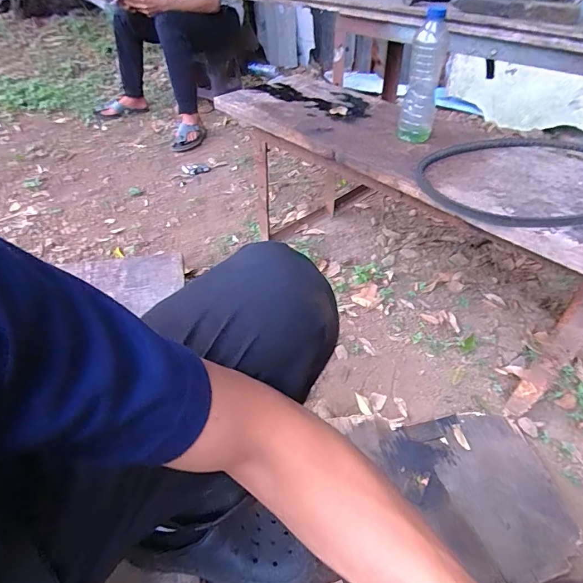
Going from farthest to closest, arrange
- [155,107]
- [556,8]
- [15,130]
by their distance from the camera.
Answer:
[155,107] > [15,130] > [556,8]

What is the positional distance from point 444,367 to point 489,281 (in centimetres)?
35.6

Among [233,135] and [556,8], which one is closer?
[556,8]

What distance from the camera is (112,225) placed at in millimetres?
1259

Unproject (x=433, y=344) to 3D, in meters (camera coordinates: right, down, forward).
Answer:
(0.340, 0.121, 0.921)

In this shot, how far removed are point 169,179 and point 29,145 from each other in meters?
0.620

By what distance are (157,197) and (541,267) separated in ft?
4.279

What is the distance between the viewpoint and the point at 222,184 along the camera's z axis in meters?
1.487

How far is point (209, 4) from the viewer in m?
1.558

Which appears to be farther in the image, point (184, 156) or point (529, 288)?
point (184, 156)

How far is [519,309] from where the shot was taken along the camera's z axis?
1.005 meters

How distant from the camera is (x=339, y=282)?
1.071m

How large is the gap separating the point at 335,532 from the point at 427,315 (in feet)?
2.647

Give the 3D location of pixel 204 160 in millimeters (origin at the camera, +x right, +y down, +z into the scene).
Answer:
(-380, -580, 1653)

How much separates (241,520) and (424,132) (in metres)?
0.735

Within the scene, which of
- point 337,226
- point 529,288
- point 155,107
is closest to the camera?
point 529,288

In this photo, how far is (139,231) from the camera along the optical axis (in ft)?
4.040

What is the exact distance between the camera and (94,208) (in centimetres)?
132.2

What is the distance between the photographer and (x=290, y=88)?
3.238ft

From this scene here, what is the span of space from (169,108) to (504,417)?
2.022 m

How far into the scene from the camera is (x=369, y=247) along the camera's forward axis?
1.216m

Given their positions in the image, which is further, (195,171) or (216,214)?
(195,171)

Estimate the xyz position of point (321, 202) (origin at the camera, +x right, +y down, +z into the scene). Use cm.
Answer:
(11.3, -34.1, 141.0)
